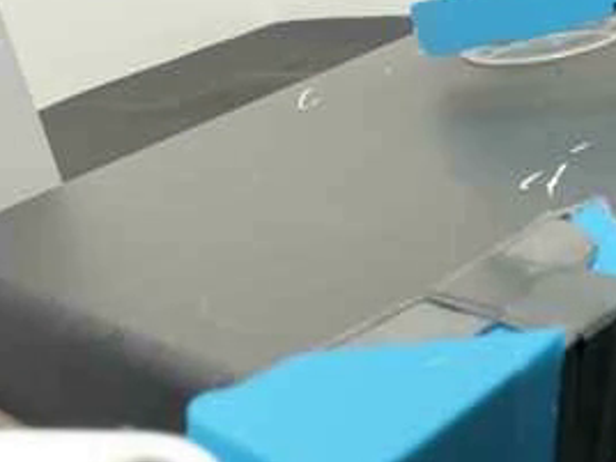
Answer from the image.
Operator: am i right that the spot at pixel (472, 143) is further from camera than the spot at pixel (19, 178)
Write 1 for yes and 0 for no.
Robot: 0
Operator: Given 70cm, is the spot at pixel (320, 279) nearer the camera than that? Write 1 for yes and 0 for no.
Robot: 1
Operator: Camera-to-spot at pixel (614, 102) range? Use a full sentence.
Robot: From where the picture was taken, the spot at pixel (614, 102) is about 34.6cm away.
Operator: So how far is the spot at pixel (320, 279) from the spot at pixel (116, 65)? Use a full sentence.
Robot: A straight line from the spot at pixel (320, 279) to the spot at pixel (116, 65) would be 92.5cm long.
